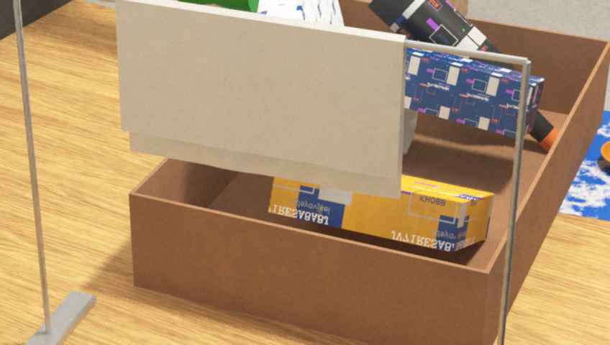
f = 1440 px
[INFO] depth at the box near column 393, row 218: 1.55 m
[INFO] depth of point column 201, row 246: 1.55 m
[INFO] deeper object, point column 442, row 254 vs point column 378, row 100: Point column 442, row 254
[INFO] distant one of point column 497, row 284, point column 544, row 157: Point column 544, row 157
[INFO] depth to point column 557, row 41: 1.93 m
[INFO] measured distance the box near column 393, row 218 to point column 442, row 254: 0.14 m
